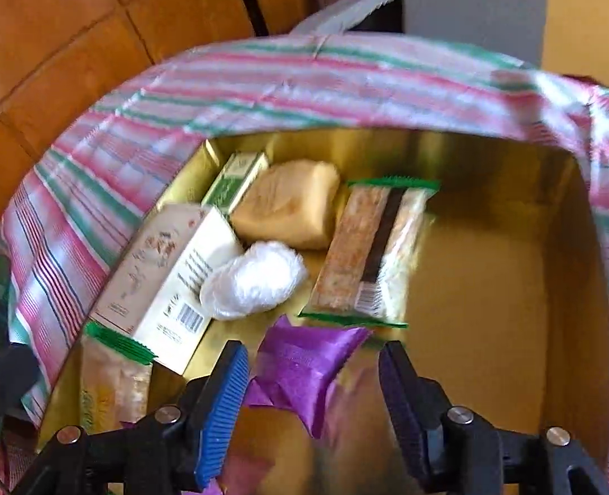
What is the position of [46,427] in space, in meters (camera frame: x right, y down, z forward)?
(-0.160, 0.109, 0.146)

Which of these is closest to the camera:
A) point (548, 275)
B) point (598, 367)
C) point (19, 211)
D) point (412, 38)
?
point (598, 367)

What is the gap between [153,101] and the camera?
50.0 cm

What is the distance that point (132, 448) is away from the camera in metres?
0.061

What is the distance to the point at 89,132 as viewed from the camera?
530 mm

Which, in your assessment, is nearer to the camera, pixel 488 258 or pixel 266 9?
pixel 488 258

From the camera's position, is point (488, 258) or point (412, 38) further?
point (412, 38)

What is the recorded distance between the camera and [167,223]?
21.1cm

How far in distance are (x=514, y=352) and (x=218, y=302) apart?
166 mm

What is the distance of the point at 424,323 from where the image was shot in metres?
0.183

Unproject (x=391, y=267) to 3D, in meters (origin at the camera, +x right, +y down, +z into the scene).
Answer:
(0.047, 0.011, 0.182)

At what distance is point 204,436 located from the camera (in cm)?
7.0

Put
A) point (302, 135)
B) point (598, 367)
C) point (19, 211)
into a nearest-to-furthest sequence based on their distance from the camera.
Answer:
point (598, 367), point (302, 135), point (19, 211)

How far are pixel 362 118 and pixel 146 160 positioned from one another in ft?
0.845

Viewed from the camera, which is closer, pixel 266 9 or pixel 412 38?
pixel 412 38

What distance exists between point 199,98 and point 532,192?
42.7 cm

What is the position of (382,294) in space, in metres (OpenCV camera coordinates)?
(0.040, 0.024, 0.174)

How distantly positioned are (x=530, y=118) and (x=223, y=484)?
361mm

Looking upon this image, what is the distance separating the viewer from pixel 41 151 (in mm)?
614

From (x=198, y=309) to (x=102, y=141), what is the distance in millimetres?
430

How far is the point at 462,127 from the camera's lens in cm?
26.6

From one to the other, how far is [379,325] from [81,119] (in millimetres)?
757

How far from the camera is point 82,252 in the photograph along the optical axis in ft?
1.039
